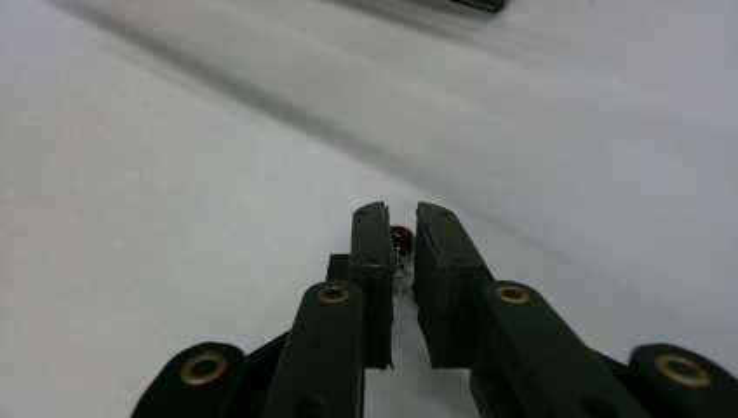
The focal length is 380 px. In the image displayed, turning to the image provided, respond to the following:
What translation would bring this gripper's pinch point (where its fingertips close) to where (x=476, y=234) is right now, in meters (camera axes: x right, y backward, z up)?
(0.025, -0.006, -0.001)

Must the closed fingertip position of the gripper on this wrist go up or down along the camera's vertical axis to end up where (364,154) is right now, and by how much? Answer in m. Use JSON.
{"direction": "up", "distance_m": 0.026}

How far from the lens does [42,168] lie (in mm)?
153

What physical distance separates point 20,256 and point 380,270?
14.0cm

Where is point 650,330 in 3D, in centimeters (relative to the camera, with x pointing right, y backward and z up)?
(7.5, -10.0, -3.2)

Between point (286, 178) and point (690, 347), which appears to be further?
point (286, 178)

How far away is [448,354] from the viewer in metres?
0.075

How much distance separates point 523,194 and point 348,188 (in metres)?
0.058

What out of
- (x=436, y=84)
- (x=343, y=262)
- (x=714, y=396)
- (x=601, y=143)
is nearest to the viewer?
(x=714, y=396)

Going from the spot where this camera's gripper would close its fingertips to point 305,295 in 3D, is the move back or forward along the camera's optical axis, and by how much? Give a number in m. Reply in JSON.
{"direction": "back", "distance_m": 0.043}

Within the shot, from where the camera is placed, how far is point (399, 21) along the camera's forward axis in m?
0.169

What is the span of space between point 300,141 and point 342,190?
28 mm

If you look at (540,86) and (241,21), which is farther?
(241,21)

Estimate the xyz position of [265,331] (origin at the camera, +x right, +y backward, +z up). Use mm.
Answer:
(-30, -112, -36)

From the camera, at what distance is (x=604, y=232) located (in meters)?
0.114

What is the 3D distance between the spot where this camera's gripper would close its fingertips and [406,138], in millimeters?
42

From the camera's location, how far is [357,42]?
0.545 ft

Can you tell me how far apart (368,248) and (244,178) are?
0.250ft

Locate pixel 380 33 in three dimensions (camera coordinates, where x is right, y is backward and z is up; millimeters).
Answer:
(5, -167, 77)

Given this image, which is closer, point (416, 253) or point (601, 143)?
point (416, 253)

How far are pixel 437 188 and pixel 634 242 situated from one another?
2.37 inches

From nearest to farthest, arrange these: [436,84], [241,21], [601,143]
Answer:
[601,143] → [436,84] → [241,21]

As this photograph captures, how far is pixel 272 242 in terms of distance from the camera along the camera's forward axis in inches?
4.93

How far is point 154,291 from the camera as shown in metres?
0.122

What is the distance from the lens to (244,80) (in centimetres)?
16.3

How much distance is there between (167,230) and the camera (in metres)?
0.132

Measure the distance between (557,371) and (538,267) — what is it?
0.066 meters
